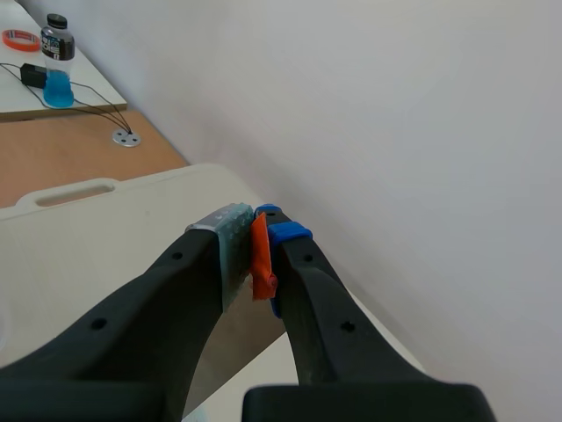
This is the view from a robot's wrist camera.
### How much distance separates the camera from the side desk seen at (26, 98)? Answer in mm. Roughly is fine. Digits only.
858

### Distance of the surface at (329, 16) from the lens? Answer in mm. Roughly is fine. Digits only.
582

### Please determine how far apart the side desk seen at (26, 98) and the surface at (475, 214) are. Answer in mm. Roughly is fine. Digits only.
1047

